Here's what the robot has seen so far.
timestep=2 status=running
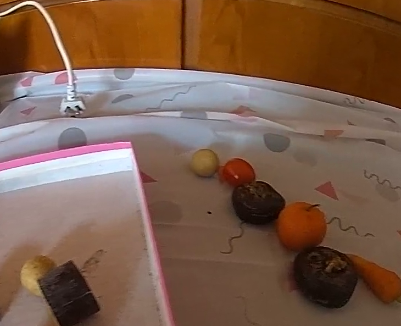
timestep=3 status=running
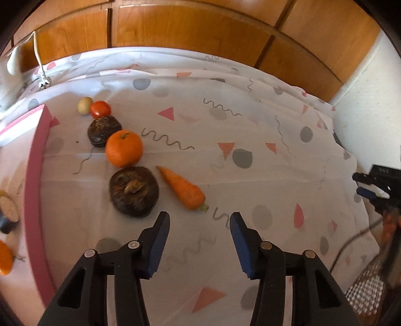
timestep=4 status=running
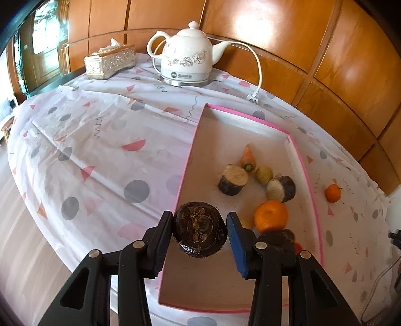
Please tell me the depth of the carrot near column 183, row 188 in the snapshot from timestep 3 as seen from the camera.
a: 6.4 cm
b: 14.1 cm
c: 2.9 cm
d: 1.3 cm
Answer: b
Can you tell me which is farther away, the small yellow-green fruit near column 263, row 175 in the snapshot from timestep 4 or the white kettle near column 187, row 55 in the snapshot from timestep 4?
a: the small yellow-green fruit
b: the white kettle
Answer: b
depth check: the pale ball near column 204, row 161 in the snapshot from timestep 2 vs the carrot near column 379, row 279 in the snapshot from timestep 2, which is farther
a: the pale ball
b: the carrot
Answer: a
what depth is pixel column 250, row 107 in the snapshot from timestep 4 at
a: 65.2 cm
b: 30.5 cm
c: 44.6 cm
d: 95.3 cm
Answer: b
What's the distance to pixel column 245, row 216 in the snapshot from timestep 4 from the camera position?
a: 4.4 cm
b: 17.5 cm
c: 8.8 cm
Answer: b
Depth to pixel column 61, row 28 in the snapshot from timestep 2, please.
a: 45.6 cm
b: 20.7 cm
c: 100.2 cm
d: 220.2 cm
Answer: a
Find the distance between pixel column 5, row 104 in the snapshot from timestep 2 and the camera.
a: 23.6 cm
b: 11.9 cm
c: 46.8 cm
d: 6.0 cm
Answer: c
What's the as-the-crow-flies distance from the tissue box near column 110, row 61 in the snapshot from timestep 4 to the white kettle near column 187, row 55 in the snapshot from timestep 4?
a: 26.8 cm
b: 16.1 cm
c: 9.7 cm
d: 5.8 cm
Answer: a
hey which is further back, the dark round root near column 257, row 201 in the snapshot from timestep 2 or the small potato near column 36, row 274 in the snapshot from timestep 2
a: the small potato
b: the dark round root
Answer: b
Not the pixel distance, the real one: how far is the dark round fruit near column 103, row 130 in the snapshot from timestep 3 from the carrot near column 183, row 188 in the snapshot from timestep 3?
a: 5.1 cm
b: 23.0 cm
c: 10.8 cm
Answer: c
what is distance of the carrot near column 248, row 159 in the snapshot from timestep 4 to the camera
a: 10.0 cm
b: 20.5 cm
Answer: b
